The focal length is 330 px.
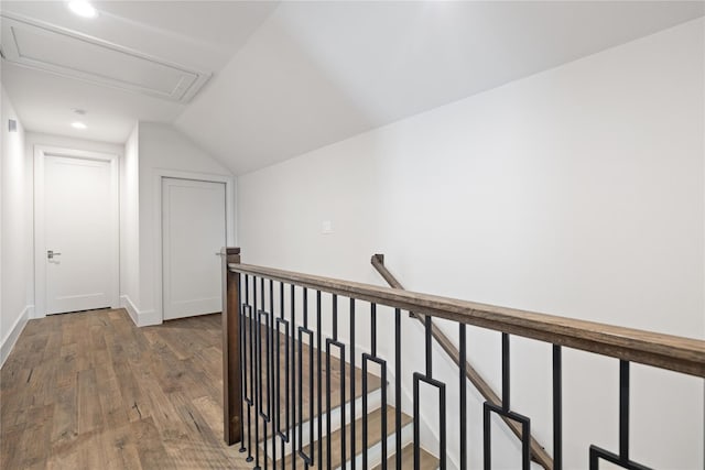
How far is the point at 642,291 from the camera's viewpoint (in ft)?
4.58

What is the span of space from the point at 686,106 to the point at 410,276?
1604 mm

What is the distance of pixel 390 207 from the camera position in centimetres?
249

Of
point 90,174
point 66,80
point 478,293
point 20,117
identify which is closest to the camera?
point 478,293

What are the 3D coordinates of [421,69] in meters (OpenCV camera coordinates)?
(0.40, -0.97, 1.94)

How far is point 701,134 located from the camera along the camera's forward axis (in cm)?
125

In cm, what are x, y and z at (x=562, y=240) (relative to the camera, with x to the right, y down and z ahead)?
(103, 3, 162)

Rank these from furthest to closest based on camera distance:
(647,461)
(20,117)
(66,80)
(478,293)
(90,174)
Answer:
(90,174) > (20,117) > (66,80) > (478,293) > (647,461)

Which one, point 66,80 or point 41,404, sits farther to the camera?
point 66,80

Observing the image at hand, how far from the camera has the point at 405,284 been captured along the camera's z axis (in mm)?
2385

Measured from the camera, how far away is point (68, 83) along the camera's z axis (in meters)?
2.94

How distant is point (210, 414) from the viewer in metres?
2.12

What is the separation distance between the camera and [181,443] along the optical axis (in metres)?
1.83

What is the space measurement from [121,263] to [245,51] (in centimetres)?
397

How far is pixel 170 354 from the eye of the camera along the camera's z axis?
3068mm

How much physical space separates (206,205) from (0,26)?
2676 millimetres

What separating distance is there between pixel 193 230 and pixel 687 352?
481 centimetres

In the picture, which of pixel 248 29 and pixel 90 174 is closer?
pixel 248 29

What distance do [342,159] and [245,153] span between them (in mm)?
1667

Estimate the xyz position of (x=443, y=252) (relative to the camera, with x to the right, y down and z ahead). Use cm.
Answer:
(59, 11, 215)

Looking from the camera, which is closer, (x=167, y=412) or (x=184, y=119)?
(x=167, y=412)

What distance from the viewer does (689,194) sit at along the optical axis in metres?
1.28

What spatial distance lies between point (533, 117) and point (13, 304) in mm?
4839
